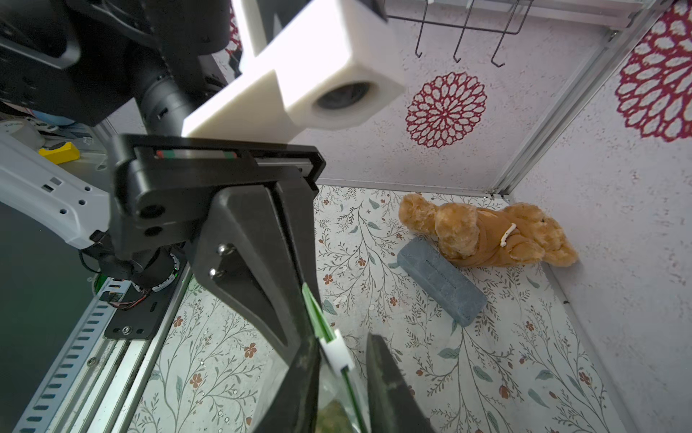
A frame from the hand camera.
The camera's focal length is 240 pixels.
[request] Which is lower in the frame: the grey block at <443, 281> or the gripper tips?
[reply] the gripper tips
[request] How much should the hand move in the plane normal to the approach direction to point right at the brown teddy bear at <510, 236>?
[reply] right 11.5 inches, down 5.5 inches
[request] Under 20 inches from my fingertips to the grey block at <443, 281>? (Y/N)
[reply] Y
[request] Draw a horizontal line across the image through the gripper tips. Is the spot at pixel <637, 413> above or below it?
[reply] below
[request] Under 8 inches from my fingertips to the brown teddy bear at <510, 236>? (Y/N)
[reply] N
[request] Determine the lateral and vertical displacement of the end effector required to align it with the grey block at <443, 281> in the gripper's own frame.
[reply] right 7.1 inches, down 8.5 inches
